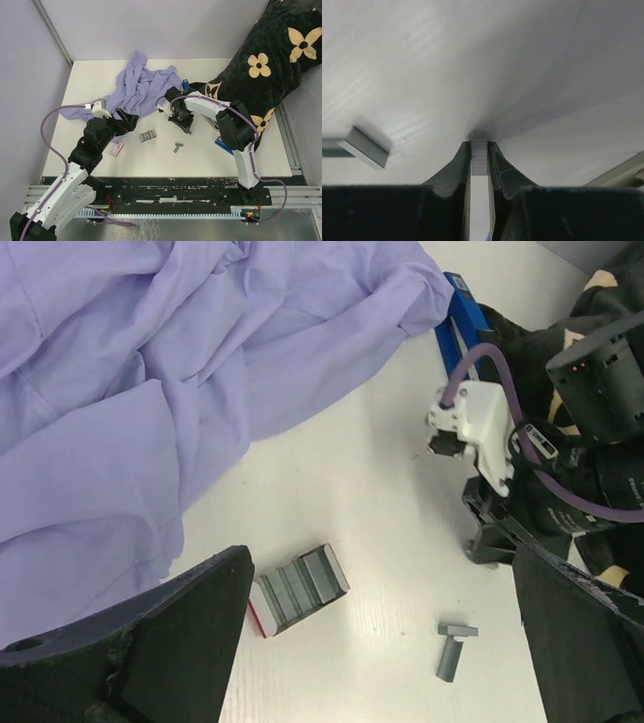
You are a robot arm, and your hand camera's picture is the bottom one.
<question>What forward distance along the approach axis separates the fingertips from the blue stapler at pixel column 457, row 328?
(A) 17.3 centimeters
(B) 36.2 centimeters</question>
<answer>B</answer>
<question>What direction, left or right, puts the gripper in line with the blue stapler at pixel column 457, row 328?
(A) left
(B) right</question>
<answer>B</answer>
